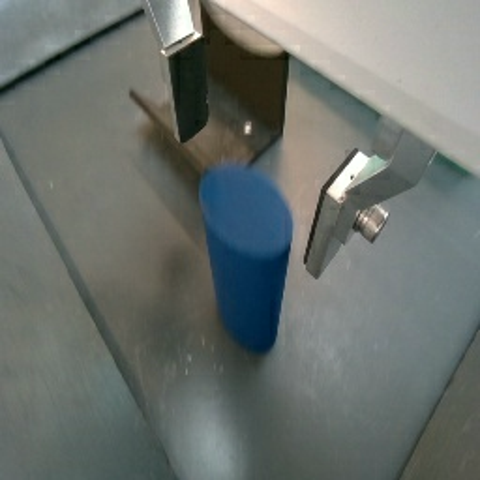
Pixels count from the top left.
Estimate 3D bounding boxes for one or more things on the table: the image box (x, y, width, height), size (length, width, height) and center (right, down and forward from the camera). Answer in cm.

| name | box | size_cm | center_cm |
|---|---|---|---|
| blue oval cylinder | [199, 165, 93, 187] | [4.5, 4.1, 10.1] | [0.4, 1.7, 18.5] |

